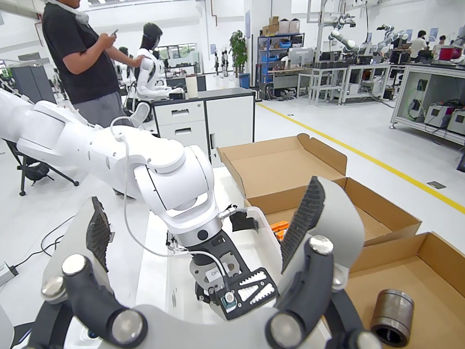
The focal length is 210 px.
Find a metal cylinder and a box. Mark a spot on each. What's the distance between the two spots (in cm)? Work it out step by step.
Metal cylinder: pixel (392, 320), depth: about 27.8 cm
Box: pixel (275, 188), depth: about 57.2 cm
Offset across the image: about 20.1 cm
Depth offset = 57.2 - 27.8 = 29.4 cm
Total distance = sqrt(offset across the image^2 + depth offset^2) = sqrt(20.1^2 + 29.4^2) = 35.6 cm
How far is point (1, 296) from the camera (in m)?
1.217
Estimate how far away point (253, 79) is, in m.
5.649
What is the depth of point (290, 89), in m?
5.274
